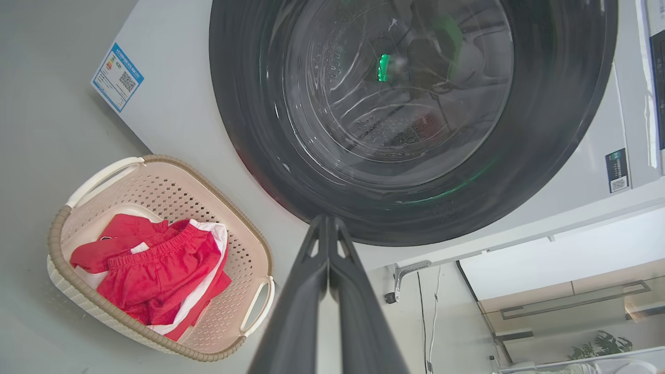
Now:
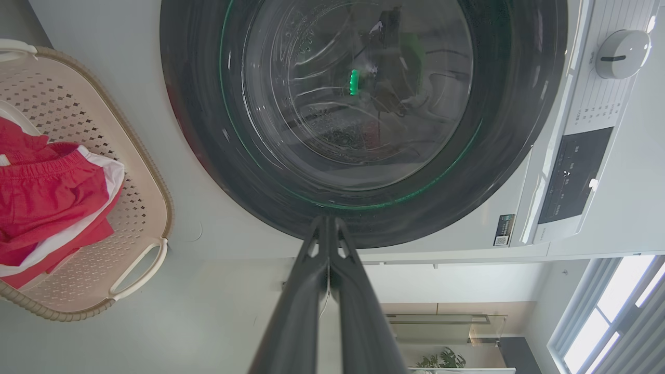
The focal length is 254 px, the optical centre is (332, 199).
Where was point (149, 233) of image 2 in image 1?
[258, 274]
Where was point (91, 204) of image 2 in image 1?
[210, 262]
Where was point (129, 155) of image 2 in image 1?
[226, 215]
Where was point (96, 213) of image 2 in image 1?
[215, 269]
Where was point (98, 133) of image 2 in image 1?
[200, 205]
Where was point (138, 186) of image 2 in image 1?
[239, 238]
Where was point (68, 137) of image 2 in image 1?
[181, 216]
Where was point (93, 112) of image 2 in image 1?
[192, 191]
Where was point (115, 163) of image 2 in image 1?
[218, 225]
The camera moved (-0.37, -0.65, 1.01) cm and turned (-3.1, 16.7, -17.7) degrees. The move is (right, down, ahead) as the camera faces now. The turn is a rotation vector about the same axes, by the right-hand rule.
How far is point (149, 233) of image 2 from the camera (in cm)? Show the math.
In image 1: (258, 274)
Lens distortion: small
Without the rotation = (258, 274) rotated by (3.1, -16.7, 17.7) degrees = (149, 228)
Disparity in y = 228 − 233 = -5 px, too small to triangulate
Depth ≈ 39.0 cm
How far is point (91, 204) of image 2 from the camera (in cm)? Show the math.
In image 1: (210, 262)
Lens distortion: too large to triangulate
Depth ≈ 32.6 cm
